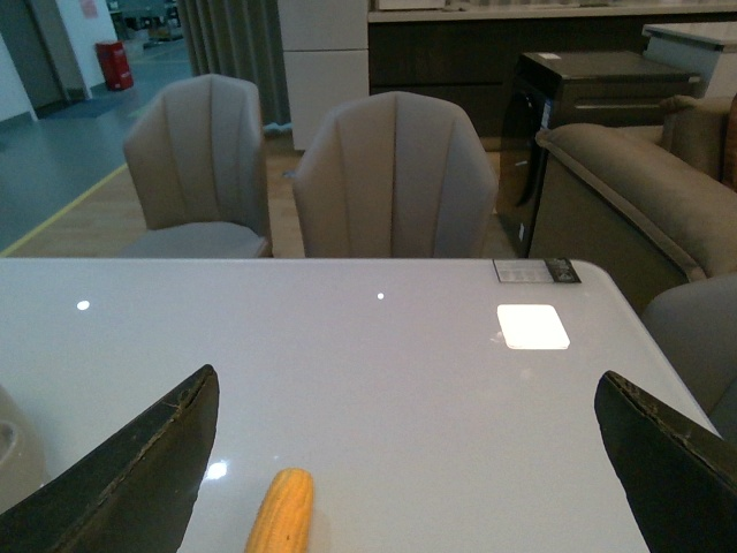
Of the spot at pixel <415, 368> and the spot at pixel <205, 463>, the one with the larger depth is the spot at pixel <415, 368>.
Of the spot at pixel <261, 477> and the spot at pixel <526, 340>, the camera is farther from the spot at pixel <526, 340>.
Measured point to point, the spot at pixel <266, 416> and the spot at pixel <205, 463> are 462 mm apart.
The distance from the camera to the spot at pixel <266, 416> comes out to 531 mm.
